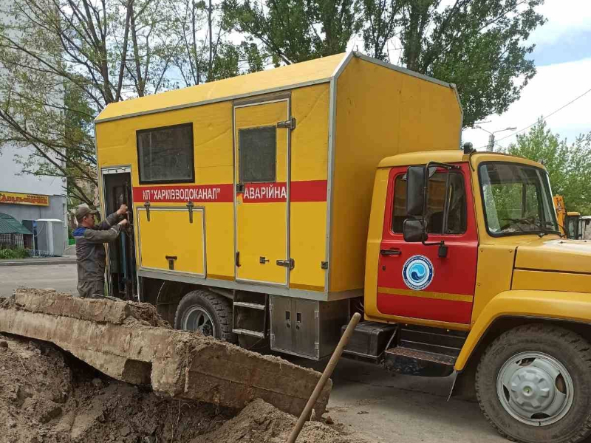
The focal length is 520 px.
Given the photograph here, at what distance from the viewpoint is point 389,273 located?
505cm

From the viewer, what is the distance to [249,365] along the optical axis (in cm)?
381

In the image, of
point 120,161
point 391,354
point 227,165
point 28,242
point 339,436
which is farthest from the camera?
point 28,242

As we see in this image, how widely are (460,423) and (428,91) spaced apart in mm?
3731

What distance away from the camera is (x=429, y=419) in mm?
4895

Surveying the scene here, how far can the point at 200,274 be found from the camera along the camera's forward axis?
6574 millimetres

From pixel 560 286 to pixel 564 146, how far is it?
2657 cm

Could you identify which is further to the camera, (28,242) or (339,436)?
(28,242)

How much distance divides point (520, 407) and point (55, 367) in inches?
158

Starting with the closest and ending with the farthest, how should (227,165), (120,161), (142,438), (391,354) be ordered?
(142,438) → (391,354) → (227,165) → (120,161)

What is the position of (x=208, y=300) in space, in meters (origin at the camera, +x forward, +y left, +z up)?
(6.65, 1.11, -1.01)

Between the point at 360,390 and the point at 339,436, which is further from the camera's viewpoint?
the point at 360,390

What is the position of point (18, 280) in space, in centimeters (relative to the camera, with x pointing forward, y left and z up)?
(1733, 928, -197)

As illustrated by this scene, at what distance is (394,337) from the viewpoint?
5188mm

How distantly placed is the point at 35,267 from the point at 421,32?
19.4 meters

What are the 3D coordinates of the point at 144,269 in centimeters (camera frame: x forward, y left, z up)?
(734, 214, -68)

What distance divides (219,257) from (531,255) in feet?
11.6

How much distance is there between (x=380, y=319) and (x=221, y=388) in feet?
6.86

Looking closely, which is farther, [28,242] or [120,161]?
[28,242]

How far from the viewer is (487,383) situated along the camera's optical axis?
436 cm

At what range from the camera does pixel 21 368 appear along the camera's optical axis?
443 cm

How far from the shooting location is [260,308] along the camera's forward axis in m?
5.99

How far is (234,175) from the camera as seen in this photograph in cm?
610
